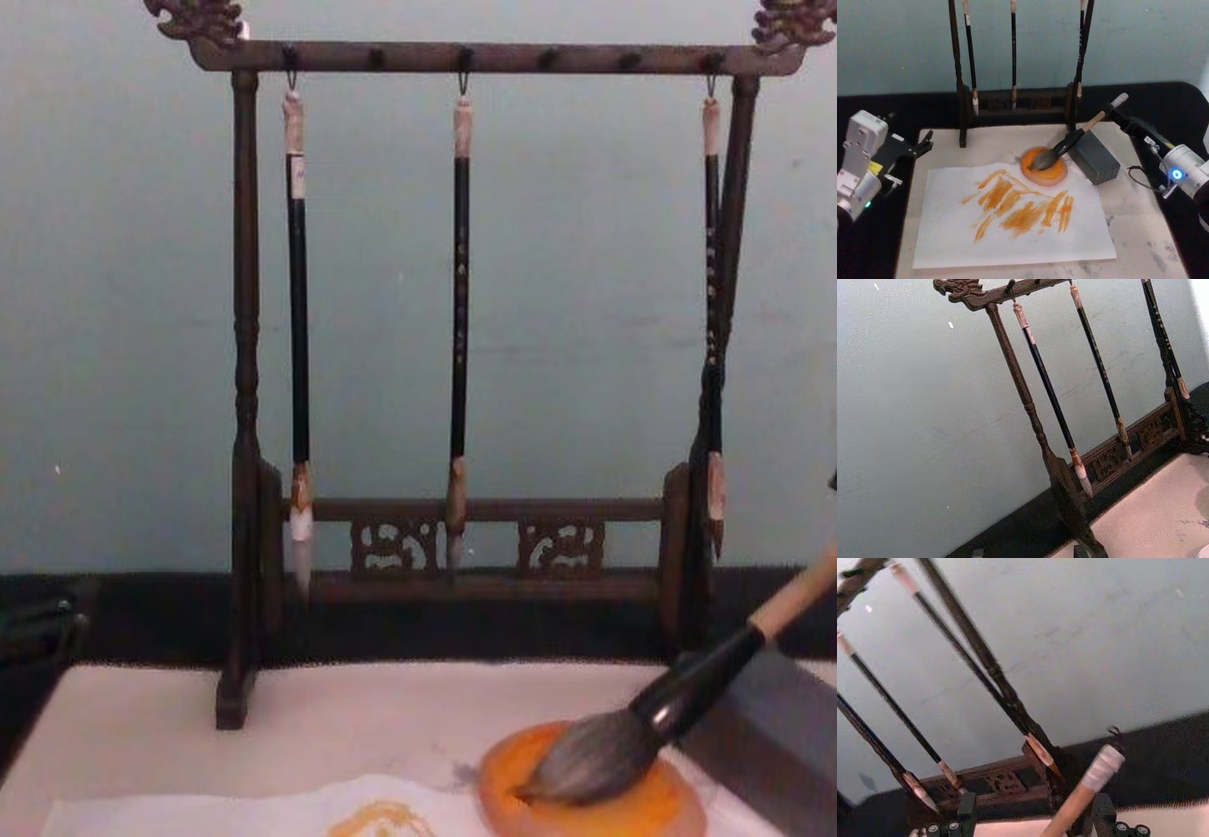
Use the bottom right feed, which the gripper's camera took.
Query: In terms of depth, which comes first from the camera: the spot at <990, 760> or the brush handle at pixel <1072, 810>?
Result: brush handle at pixel <1072, 810>
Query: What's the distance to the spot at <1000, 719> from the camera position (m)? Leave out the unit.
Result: 0.523
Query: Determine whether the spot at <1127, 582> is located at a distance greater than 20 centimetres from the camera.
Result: yes
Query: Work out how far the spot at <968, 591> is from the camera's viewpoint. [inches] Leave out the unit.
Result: 16.2
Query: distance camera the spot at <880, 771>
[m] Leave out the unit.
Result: 0.790
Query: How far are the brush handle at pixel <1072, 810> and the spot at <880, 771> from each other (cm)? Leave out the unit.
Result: 73.0
